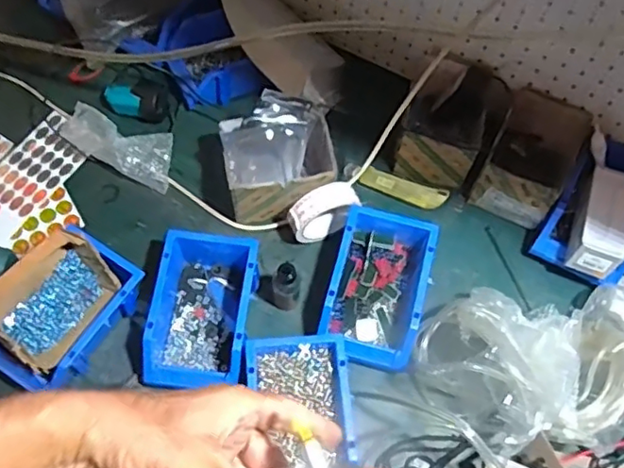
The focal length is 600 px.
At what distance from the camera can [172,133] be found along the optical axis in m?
0.86

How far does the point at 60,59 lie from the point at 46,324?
0.46m

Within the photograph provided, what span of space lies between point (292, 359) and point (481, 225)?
0.34 meters

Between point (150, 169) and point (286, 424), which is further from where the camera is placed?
point (150, 169)

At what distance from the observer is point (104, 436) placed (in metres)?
0.33

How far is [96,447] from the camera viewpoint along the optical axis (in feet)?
1.07

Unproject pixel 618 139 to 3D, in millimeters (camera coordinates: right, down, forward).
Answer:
(409, -126, 815)

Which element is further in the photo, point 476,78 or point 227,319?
point 476,78

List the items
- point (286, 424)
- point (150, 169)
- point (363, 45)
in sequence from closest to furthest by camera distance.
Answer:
point (286, 424), point (150, 169), point (363, 45)

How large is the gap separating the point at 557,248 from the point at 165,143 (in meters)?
0.55

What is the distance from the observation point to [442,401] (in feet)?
2.36

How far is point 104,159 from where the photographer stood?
0.84 metres

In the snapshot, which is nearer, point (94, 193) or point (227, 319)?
point (227, 319)

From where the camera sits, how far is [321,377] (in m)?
0.69

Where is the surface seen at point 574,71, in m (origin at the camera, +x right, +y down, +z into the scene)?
(0.330, -0.204, 0.771)

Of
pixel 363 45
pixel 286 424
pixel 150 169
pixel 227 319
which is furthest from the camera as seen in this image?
pixel 363 45

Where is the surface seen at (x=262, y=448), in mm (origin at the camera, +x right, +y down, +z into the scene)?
(-33, 144, 396)

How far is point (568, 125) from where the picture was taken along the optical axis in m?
0.82

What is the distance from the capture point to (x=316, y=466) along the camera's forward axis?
1.140 feet

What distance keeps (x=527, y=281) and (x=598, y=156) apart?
18.5 centimetres

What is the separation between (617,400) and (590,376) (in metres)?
0.04

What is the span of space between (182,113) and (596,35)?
0.55 metres

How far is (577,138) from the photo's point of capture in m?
0.82
